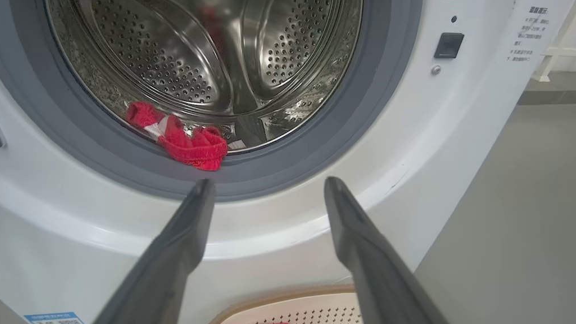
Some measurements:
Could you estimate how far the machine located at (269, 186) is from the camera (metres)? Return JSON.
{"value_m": 0.322}
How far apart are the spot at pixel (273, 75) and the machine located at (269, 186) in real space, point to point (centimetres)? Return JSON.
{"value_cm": 37.2}
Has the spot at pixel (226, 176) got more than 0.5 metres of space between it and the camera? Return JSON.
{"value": false}
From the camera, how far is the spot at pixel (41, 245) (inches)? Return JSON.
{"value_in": 10.8}
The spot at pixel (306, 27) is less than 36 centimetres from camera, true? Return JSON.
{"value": false}
